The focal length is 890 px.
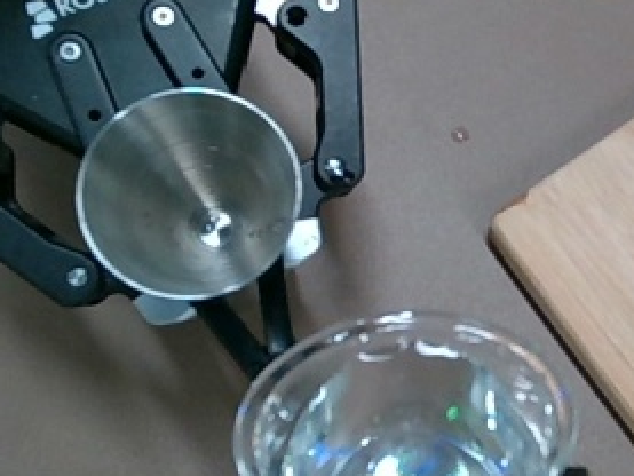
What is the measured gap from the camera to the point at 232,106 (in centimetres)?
19.5

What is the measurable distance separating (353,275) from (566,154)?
9.5 centimetres

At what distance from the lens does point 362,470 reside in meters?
0.153

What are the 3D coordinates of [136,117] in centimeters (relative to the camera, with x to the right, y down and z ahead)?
(-3.8, -2.6, 19.8)

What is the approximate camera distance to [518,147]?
0.340 metres

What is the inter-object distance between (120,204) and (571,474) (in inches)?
4.41

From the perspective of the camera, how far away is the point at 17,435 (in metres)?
0.331

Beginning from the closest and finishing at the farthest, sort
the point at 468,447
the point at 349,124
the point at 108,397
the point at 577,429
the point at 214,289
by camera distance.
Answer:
the point at 468,447 < the point at 214,289 < the point at 349,124 < the point at 577,429 < the point at 108,397

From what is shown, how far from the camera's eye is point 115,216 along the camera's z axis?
20.2 cm

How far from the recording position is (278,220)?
8.03 inches

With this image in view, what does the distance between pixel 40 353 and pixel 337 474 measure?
21.1 cm

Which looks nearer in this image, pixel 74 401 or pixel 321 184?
pixel 321 184

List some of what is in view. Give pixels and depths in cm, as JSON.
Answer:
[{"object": "jigger", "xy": [191, 188], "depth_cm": 20.9}]

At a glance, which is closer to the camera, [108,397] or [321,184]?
[321,184]

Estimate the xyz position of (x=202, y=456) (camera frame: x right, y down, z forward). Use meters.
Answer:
(-0.038, 0.075, 0.322)

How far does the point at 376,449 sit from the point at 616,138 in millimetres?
207

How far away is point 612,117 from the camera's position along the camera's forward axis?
33.9 centimetres

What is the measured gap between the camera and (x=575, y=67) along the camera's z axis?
34.7cm
